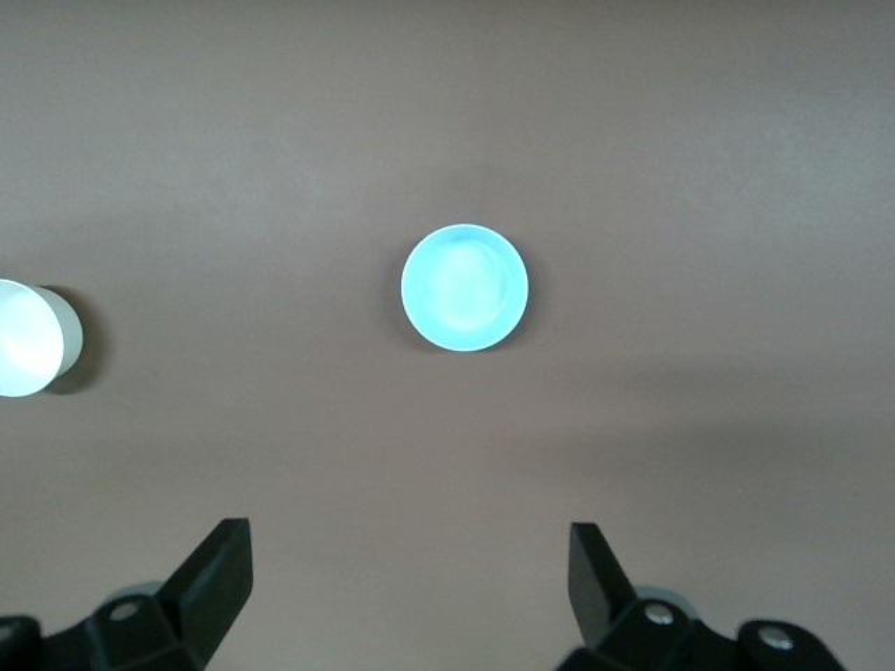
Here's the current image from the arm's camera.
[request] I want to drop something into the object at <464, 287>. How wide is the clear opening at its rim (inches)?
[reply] 5
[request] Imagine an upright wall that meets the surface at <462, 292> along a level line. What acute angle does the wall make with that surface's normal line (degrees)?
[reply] 1
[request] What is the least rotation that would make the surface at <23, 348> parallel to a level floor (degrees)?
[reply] 8
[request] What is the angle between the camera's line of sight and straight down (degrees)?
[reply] 9
